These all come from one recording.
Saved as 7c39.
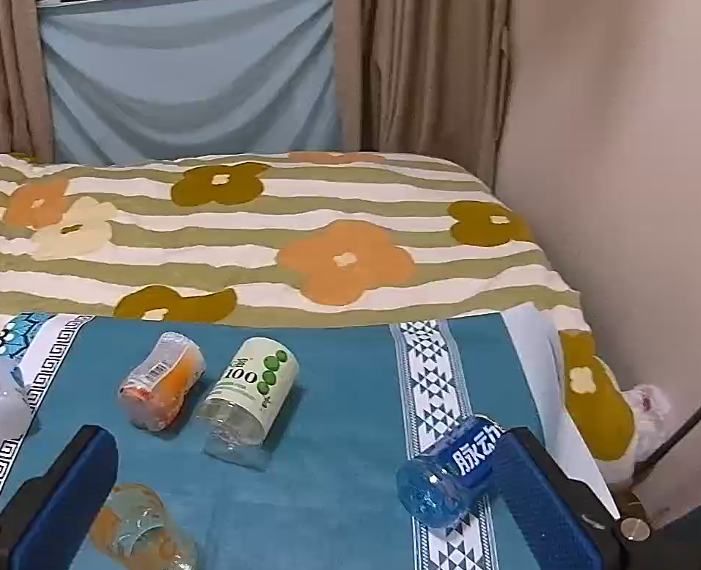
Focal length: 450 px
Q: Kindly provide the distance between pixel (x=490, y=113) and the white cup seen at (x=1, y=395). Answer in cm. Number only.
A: 148.4
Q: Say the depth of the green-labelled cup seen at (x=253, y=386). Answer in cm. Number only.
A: 36.9
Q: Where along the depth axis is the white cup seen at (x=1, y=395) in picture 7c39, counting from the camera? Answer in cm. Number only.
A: 33.1
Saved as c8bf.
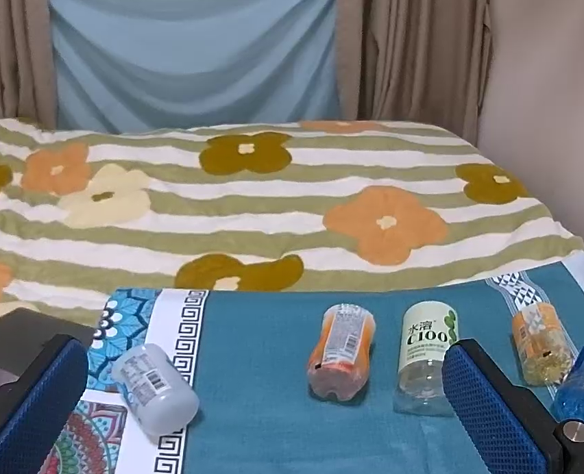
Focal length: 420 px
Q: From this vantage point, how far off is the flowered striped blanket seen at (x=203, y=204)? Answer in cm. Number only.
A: 99.4
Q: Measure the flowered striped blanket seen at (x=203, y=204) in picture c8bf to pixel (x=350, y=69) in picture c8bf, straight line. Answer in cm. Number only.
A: 82.0
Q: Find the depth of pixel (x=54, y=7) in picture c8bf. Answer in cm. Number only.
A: 120.2
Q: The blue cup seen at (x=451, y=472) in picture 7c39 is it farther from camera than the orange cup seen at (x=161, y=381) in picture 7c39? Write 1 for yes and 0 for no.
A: 0
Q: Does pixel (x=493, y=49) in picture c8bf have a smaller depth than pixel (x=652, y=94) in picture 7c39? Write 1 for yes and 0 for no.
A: 0
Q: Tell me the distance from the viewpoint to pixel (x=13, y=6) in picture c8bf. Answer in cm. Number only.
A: 104.5
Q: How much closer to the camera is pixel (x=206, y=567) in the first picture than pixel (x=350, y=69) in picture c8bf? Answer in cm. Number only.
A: 115.9
